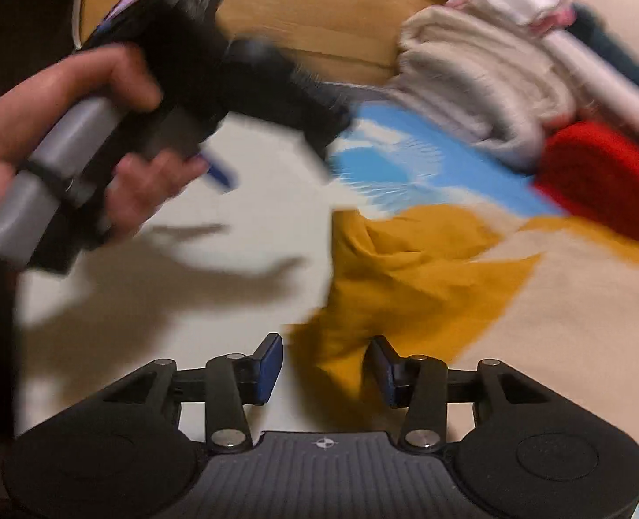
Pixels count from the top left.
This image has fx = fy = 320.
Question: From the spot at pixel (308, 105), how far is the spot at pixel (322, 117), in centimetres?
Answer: It comes to 1.1 cm.

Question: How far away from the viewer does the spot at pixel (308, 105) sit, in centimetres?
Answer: I'd estimate 15.3 cm.

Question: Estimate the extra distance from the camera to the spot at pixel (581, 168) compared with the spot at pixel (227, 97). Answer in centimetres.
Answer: 41.0 cm farther.

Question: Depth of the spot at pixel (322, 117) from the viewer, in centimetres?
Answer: Maybe 16.0 cm.

